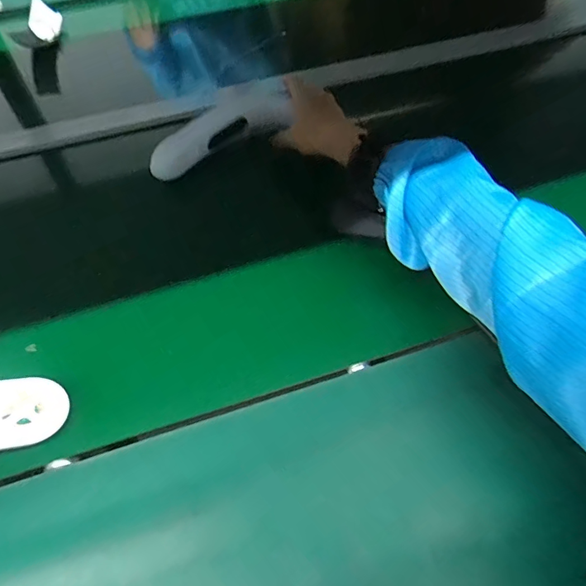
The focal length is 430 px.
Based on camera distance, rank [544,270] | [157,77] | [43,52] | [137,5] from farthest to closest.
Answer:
[157,77], [137,5], [43,52], [544,270]

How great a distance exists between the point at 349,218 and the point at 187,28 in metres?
0.977

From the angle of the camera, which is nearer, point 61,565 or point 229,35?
point 61,565

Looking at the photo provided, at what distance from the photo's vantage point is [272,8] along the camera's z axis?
1.188 meters

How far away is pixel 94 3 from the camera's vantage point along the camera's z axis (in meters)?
1.086

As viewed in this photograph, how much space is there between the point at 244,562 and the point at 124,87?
4.465ft

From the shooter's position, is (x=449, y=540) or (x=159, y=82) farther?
(x=159, y=82)

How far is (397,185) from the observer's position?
341 millimetres

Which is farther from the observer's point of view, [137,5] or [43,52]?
[137,5]

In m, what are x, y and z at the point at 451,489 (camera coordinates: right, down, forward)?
(0.110, 0.136, 0.312)

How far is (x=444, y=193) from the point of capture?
0.317 metres

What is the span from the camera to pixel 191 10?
107.4 centimetres

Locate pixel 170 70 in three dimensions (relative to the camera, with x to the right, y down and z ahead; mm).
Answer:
(-357, -647, 1208)

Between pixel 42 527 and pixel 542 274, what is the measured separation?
0.358 m

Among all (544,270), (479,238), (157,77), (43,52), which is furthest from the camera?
(157,77)

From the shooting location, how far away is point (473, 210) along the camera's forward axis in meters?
0.299

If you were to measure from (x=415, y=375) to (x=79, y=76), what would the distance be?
4.367ft

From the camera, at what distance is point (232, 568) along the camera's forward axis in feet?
0.897

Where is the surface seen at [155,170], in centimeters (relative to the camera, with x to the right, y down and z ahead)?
(-15.3, -13.6, 46.4)

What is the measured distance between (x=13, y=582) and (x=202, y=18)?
4.037 ft

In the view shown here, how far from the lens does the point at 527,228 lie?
27.9cm

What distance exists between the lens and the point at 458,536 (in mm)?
293

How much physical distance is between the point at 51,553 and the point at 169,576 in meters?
0.080
